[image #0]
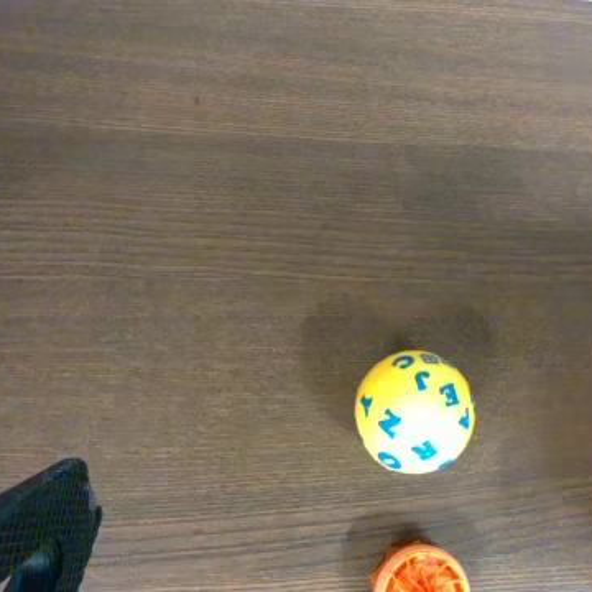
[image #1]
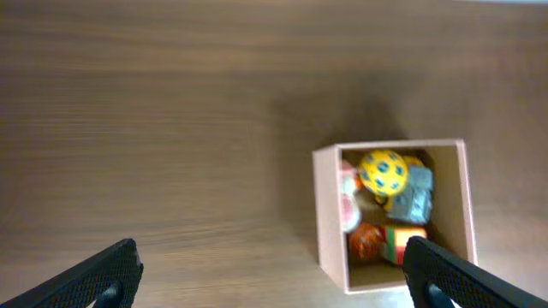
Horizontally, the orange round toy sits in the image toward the right.
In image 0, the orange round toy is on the right.
